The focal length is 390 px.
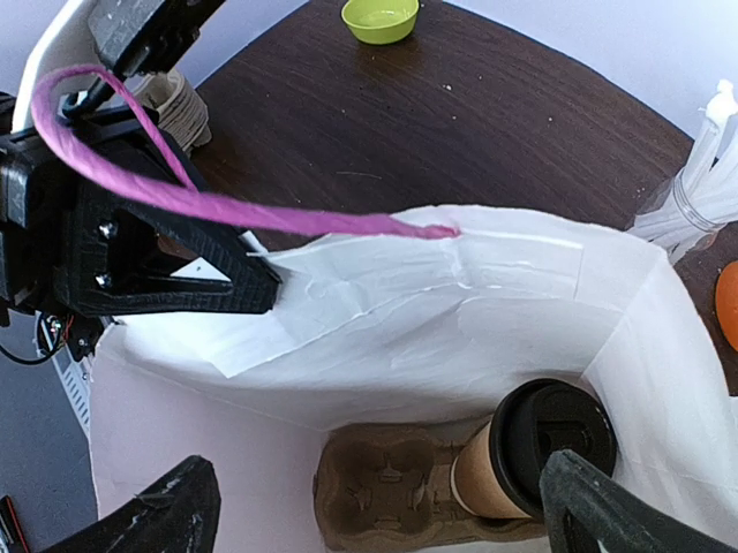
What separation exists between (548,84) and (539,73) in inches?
0.98

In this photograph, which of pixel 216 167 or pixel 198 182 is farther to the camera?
pixel 216 167

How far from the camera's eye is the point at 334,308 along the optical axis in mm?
150

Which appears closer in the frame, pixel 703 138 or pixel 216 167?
pixel 703 138

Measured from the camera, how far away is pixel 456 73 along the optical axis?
478mm

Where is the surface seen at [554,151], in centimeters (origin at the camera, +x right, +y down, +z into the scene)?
(21.3, -14.4, 41.5)

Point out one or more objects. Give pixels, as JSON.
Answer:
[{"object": "bag", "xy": [519, 300]}, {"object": "takeout coffee", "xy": [540, 447]}]

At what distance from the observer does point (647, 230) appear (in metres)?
0.32

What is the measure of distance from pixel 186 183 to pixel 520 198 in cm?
36.5

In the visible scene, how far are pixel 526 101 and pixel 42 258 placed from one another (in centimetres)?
51.0

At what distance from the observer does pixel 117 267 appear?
11.9 cm

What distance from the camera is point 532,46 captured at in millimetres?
478

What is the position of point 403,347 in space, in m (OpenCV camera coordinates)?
(0.013, 0.035, 0.182)

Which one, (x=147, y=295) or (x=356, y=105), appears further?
(x=356, y=105)

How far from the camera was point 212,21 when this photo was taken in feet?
1.77

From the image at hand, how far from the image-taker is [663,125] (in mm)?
406

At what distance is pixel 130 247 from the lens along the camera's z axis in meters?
0.12

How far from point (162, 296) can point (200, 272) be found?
0.056 ft
